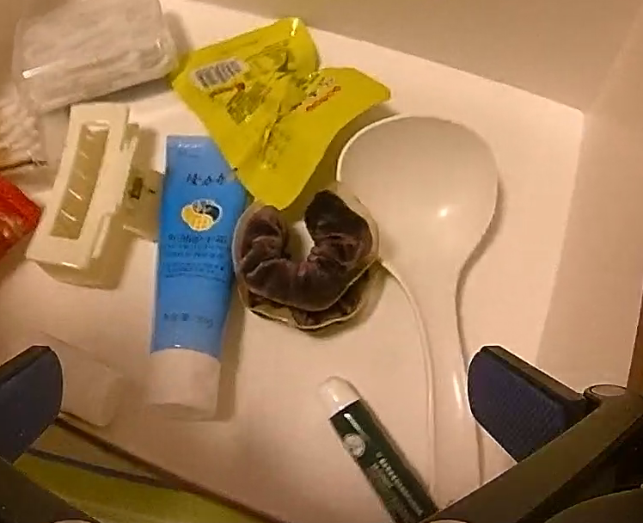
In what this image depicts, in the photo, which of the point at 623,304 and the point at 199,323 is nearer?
the point at 623,304

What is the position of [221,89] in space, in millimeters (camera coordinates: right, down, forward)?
(-51, -89, 321)

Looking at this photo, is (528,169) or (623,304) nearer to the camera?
(623,304)

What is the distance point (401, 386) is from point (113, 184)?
0.156 m

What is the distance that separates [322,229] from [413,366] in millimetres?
73

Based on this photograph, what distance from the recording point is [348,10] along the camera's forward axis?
0.323 m

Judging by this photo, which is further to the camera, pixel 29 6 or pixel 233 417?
pixel 29 6

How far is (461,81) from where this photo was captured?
334 millimetres

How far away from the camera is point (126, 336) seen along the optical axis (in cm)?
28.1

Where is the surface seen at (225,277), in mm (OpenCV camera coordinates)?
(-41, 7, 274)

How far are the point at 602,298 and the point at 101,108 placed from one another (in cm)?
24.1

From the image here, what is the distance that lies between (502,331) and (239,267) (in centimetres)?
12.1

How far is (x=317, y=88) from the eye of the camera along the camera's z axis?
11.85 inches

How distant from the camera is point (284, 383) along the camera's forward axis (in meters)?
0.275

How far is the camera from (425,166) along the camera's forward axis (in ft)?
0.937

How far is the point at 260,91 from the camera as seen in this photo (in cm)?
30.9

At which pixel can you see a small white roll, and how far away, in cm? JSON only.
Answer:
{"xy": [89, 381], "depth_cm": 26.1}

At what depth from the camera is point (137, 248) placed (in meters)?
0.296
